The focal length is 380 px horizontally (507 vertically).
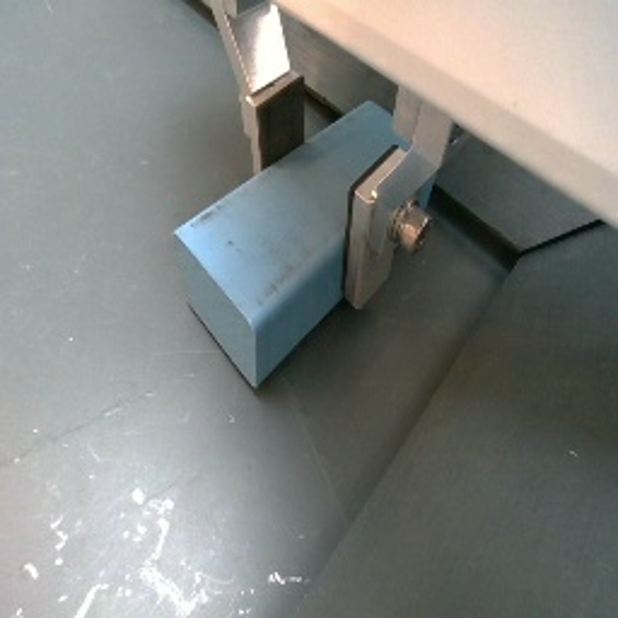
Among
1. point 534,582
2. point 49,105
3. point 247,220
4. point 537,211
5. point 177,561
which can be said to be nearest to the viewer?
point 534,582

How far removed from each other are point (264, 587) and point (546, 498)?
0.072 metres

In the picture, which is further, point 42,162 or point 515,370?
point 42,162

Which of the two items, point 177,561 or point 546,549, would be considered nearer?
point 546,549

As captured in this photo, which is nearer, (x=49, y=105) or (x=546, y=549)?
(x=546, y=549)

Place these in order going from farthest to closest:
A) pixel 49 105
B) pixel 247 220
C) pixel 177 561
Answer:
pixel 49 105, pixel 247 220, pixel 177 561

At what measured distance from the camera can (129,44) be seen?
21.6 cm

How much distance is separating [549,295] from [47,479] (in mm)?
168

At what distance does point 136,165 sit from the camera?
171 millimetres

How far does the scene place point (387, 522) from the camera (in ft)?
0.320

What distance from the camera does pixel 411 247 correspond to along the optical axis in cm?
11.4

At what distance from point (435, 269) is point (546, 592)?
0.350ft

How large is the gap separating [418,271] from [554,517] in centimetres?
9.3

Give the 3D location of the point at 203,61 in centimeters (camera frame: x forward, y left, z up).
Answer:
(21.6, 5.6, 10.7)

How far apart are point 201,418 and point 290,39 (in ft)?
0.536

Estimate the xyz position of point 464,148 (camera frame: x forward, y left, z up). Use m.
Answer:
(0.167, -0.072, 0.054)

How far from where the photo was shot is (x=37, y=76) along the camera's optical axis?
193 millimetres

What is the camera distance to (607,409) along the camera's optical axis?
90mm

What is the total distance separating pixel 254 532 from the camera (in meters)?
0.108

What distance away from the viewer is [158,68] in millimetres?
208

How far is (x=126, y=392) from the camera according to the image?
0.123 meters

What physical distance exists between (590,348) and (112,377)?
5.76 inches

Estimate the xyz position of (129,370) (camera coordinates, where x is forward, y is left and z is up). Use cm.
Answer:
(12.6, 5.8, -1.6)
